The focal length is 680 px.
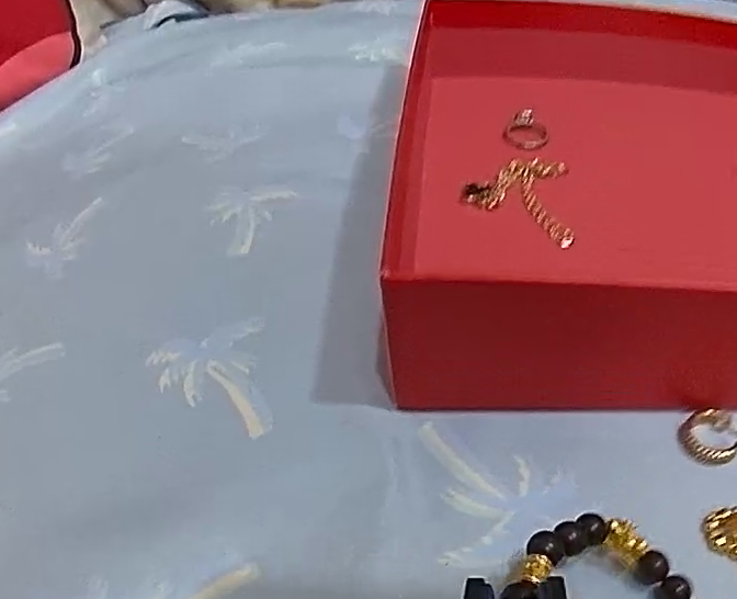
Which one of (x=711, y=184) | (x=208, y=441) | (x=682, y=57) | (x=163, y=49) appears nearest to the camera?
(x=208, y=441)

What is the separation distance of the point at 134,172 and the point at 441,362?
0.729ft

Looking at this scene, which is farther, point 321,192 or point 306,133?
point 306,133

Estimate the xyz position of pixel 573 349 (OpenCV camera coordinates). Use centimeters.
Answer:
(5.2, 1.2, 16.7)

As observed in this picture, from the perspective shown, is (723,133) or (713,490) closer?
(713,490)

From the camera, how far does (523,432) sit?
0.588ft

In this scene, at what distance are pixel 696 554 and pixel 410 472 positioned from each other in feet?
0.254

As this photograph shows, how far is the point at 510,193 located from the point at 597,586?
170mm

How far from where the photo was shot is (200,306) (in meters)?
0.236

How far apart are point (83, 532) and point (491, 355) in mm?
122

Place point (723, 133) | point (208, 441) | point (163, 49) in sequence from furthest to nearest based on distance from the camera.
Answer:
1. point (163, 49)
2. point (723, 133)
3. point (208, 441)

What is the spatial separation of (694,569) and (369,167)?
0.219m

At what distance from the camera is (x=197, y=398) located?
0.660ft

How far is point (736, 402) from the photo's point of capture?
173 mm

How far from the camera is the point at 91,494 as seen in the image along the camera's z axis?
17.7cm

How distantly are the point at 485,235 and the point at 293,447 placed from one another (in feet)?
0.369

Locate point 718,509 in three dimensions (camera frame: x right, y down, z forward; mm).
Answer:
(89, 53, 150)

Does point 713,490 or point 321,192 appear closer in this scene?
point 713,490

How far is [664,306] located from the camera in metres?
0.153

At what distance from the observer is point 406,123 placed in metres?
0.228

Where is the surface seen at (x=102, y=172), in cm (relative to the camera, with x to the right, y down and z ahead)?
(-14.1, -7.0, 33.4)

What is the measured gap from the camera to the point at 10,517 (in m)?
0.174

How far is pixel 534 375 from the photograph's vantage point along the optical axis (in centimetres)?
17.4
